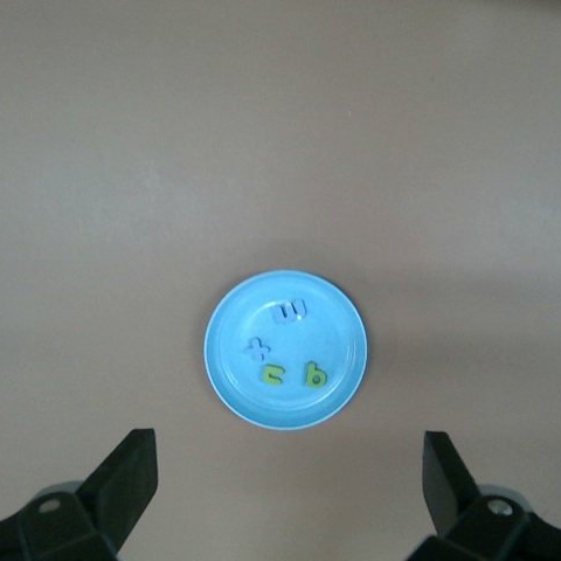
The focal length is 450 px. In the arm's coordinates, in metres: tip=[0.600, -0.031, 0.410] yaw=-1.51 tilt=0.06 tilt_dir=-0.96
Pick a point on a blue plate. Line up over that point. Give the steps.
Blue plate: pixel (286, 333)
Spot straight below the gripper: (292, 317)
Error right in the image ≈ -0.008 m
Error up in the image ≈ -0.021 m
Image right, in the arm's axes = (cos(yaw), sin(yaw)) = (cos(-1.51), sin(-1.51)) = (0.061, -0.998)
Image up, in the arm's axes = (-sin(yaw), cos(yaw)) = (0.998, 0.061)
Move = error right × image right + error up × image up = -0.008 × (0.061, -0.998) + (-0.021) × (0.998, 0.061) = (-0.021, 0.007) m
New position = tip + move = (0.600, -0.031) + (-0.021, 0.007) = (0.579, -0.024) m
Distance to move = √((-0.021)² + 0.007²) = 0.022 m
Already lined up (within 0.02 m)? 0.022 ≥ 0.02, so no
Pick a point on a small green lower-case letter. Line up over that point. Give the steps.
Small green lower-case letter: pixel (316, 376)
Spot straight below the gripper: (292, 317)
Error right in the image ≈ 0.028 m
Error up in the image ≈ -0.078 m
Image right, in the arm's axes = (cos(yaw), sin(yaw)) = (cos(-1.51), sin(-1.51)) = (0.061, -0.998)
Image up, in the arm's axes = (-sin(yaw), cos(yaw)) = (0.998, 0.061)
Move = error right × image right + error up × image up = 0.028 × (0.061, -0.998) + (-0.078) × (0.998, 0.061) = (-0.076, -0.033) m
New position = tip + move = (0.600, -0.031) + (-0.076, -0.033) = (0.524, -0.064) m
Distance to move = √((-0.076)² + (-0.033)²) = 0.083 m
Already lined up (within 0.02 m)? 0.083 ≥ 0.02, so no
